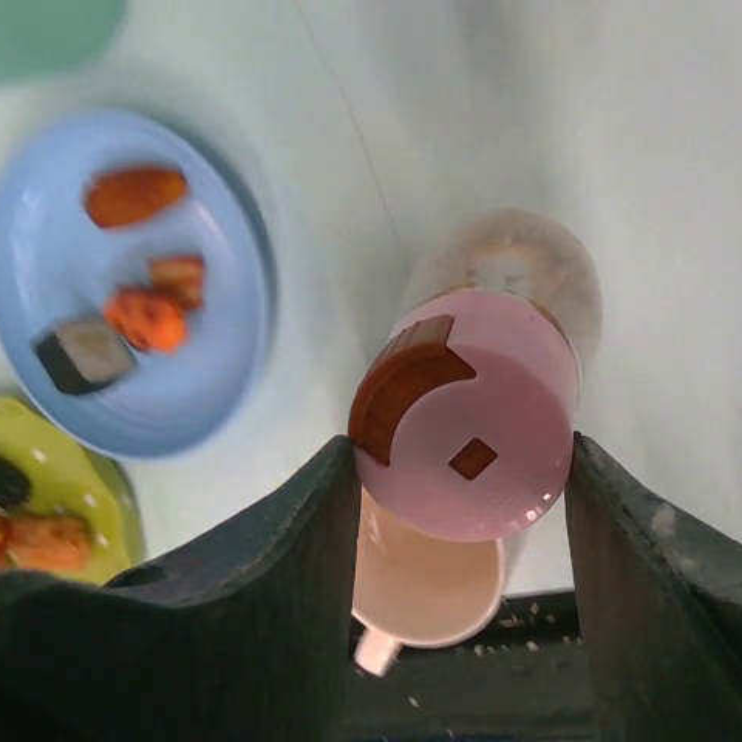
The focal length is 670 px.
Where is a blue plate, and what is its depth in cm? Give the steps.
Position in the image: (59, 263)
Opposite edges: (17, 152), (229, 416)
Size in pixels = sqrt((229 - 17)^2 + (416 - 152)^2) = 339 px
Actual size ≈ 19.5 cm
Depth = focal length * actual size / size in pixels = 670 * 19.5 / 339 = 38.5 cm
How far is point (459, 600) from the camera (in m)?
0.30
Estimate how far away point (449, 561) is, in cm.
32.6
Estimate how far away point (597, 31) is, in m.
0.30
